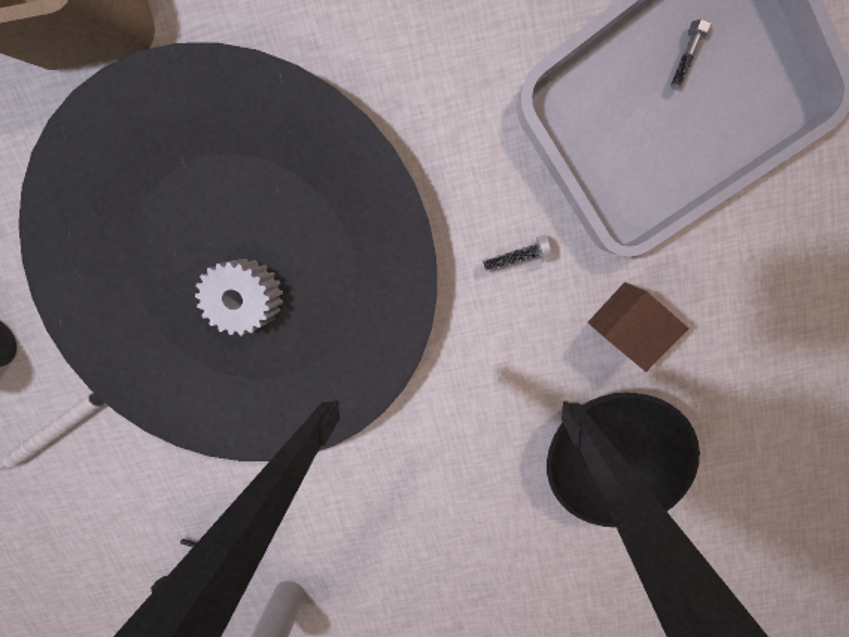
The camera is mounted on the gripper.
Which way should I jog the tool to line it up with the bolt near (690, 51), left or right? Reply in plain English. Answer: The answer is right.
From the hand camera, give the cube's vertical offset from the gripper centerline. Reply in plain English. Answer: You need 0.003 m up.
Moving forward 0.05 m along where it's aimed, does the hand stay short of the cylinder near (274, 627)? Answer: yes
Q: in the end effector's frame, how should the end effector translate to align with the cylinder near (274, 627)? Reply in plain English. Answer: Jog 0.122 m left and 0.210 m down.
